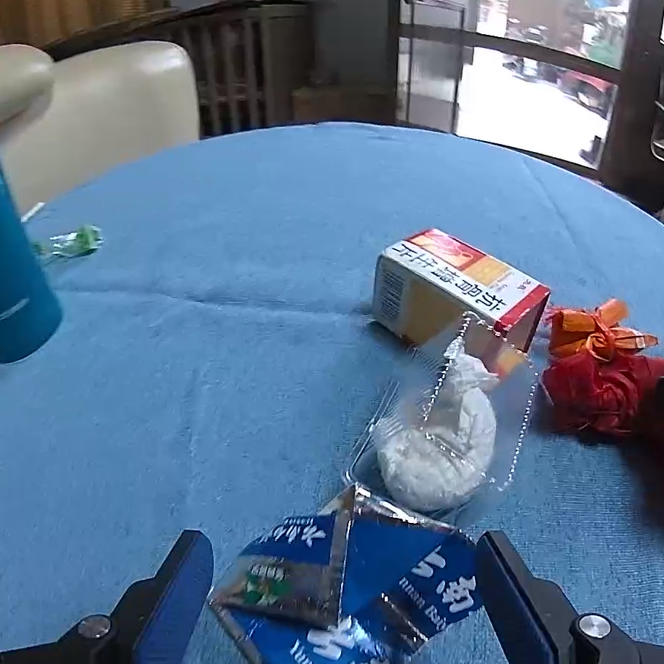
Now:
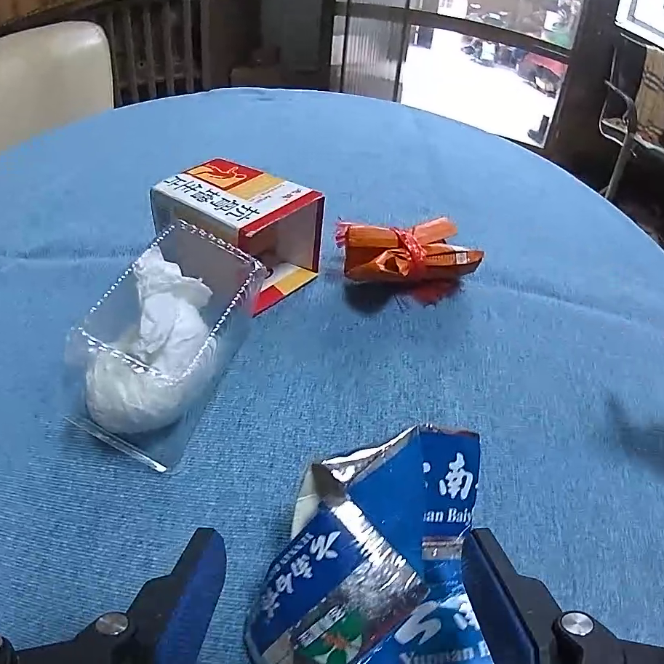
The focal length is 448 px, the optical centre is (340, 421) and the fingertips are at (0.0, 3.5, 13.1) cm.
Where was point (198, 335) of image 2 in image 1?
[494, 426]
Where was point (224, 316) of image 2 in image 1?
[527, 414]
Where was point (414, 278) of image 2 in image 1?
[607, 359]
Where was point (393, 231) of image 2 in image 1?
[589, 315]
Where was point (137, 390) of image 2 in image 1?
[454, 477]
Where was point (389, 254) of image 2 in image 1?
[592, 338]
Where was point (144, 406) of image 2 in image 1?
[461, 492]
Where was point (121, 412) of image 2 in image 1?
[439, 496]
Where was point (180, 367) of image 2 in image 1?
[486, 455]
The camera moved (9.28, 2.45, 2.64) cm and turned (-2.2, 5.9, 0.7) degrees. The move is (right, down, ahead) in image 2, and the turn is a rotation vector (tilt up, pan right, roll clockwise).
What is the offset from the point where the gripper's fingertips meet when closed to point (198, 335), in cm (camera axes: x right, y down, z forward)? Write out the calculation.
Match in image 1: (494, 426)
Lens distortion: small
Corrected for the turn = (494, 426) rotated by (2.2, -5.9, -0.7) degrees = (444, 407)
Parallax in x = 444 − 198 = 246 px
Pixels from centre = 444 − 340 = 104 px
Depth = (focal length × move right − pixels from centre × move ahead) ÷ parallax = (448 × 9.28 − 104 × 2.64) ÷ 246 = (4157.44 − 274.56) ÷ 246 = 3882.88 ÷ 246 = 15.8 cm
Right of the camera ≈ -5.2 cm
Down from the camera ≈ -3.2 cm
Offset = (right, down, depth) − fingertips = (-5.2, -3.2, 15.8) − (0.0, 3.5, 13.1) = (-5.2, -6.7, 2.7) cm
If I closed now, would that point be between the fingertips? no
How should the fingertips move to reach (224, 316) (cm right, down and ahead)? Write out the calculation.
Match in image 1: (527, 414)
Lens distortion: small
Corrected for the turn = (527, 414) rotated by (2.2, -5.9, -0.7) degrees = (475, 395)
Parallax in x = 475 − 224 = 251 px
Pixels from centre = 475 − 340 = 135 px
Depth = (focal length × move right − pixels from centre × move ahead) ÷ parallax = (448 × 9.28 − 135 × 2.64) ÷ 251 = (4157.44 − 356.4) ÷ 251 = 3801.04 ÷ 251 = 15.1 cm
Right of the camera ≈ -4.1 cm
Down from the camera ≈ -3.7 cm
Offset = (right, down, depth) − fingertips = (-4.1, -3.7, 15.1) − (0.0, 3.5, 13.1) = (-4.1, -7.2, 2.0) cm
If I closed now, would that point be between the fingertips? no
